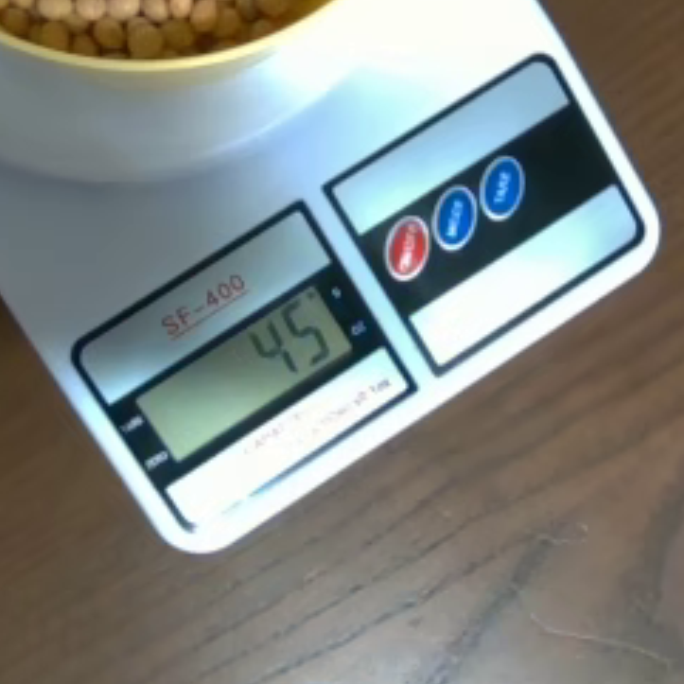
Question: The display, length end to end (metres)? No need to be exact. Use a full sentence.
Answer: The length of the display is about 0.05m.

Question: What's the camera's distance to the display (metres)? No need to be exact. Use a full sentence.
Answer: Seen from the camera, the display lies at a depth of 0.23m.

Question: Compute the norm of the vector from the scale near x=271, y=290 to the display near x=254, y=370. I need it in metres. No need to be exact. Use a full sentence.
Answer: Measured point to point, the scale near x=271, y=290 and the display near x=254, y=370 are 0.02m apart.

